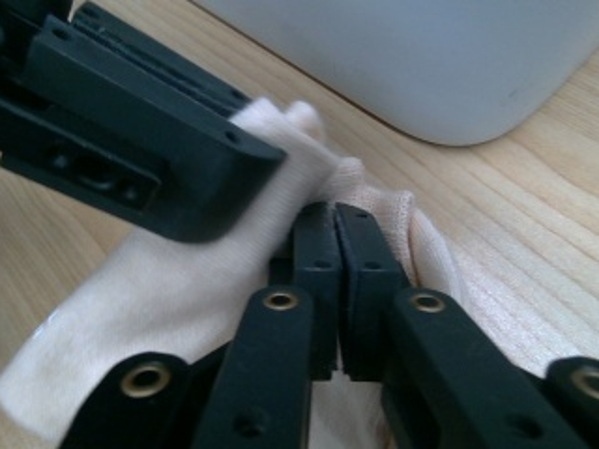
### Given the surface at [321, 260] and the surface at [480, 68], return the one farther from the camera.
The surface at [480, 68].

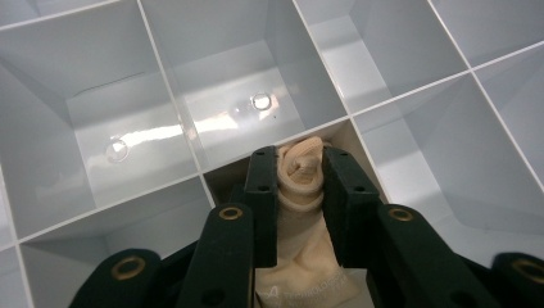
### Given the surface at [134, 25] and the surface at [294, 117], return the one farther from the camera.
The surface at [294, 117].

